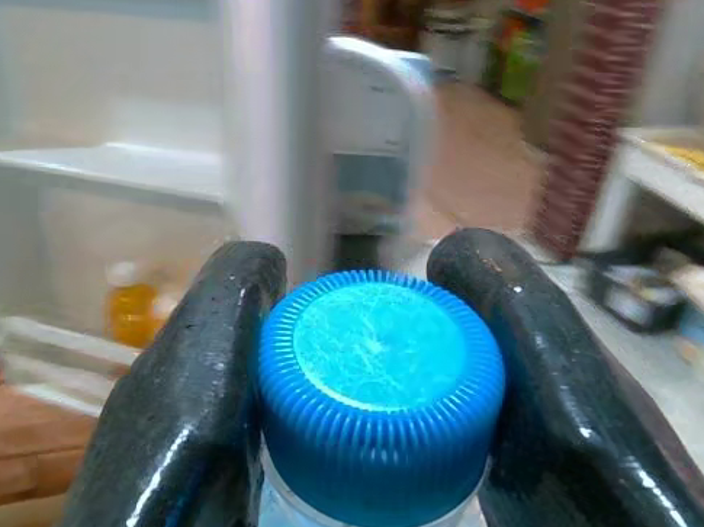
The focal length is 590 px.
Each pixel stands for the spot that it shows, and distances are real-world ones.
1. How far is the spot at (x=321, y=398) to the spot at (x=64, y=208)?
26.9 in
2. Do you think the spot at (x=444, y=375) or the spot at (x=153, y=21) is closer to the camera?
the spot at (x=444, y=375)
3. Compute the depth of the spot at (x=426, y=466) in camera coordinates.
2.5 in
4. camera to the spot at (x=280, y=185) distance pls
21.3 in
5. what depth is the spot at (x=42, y=145) at
24.2 in
6. Looking at this photo, is the spot at (x=64, y=208) or the spot at (x=321, y=398) farther from where the picture was taken?
the spot at (x=64, y=208)
7. how far is it the spot at (x=280, y=185) to the spot at (x=42, y=145)
11.1 in
